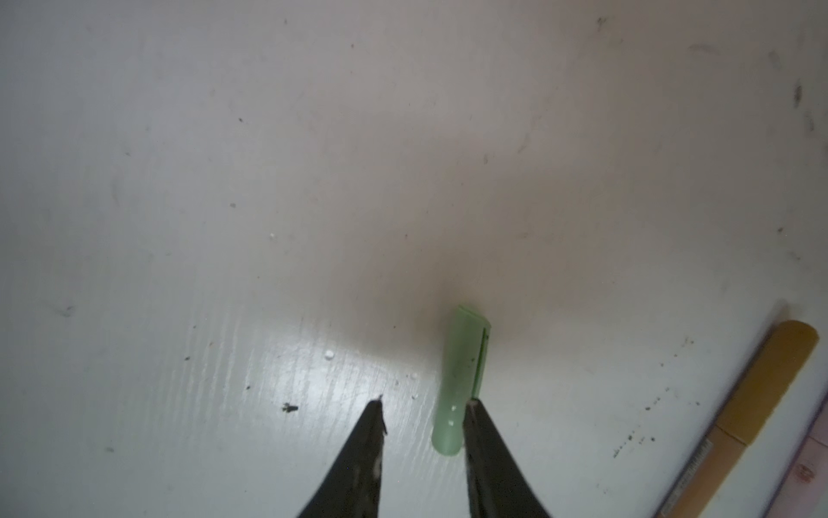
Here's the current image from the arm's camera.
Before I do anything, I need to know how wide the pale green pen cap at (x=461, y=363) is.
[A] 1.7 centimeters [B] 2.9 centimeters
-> [A] 1.7 centimeters
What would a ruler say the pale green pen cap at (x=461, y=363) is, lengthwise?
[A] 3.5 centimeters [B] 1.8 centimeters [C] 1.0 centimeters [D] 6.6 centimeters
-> [D] 6.6 centimeters
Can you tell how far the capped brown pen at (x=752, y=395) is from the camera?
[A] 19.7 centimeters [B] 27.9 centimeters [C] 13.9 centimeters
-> [C] 13.9 centimeters
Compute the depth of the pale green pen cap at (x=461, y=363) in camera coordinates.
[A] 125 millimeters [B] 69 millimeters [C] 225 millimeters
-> [A] 125 millimeters
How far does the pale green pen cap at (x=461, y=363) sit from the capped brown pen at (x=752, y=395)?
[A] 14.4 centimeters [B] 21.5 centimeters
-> [A] 14.4 centimeters
